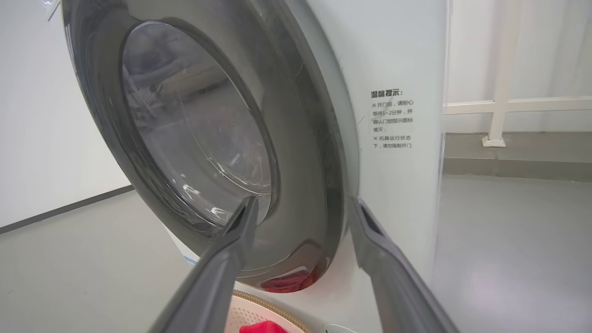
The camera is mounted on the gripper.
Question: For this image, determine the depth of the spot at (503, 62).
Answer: 0.80 meters

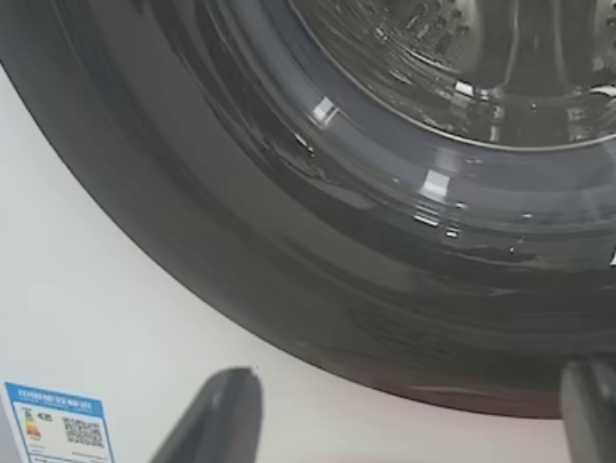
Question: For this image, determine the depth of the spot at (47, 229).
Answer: 0.46 meters

